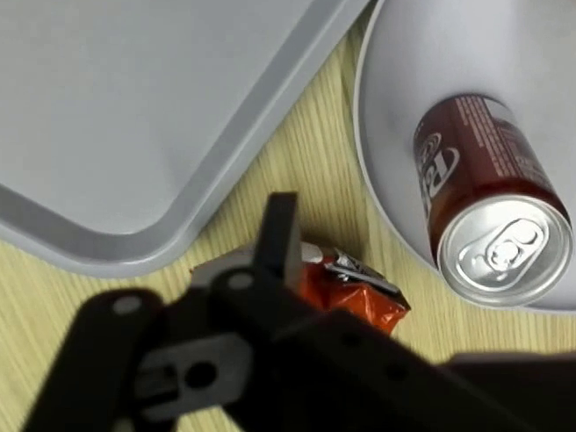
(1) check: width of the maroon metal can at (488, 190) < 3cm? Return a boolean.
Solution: False
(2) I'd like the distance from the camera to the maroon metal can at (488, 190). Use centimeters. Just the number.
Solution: 25
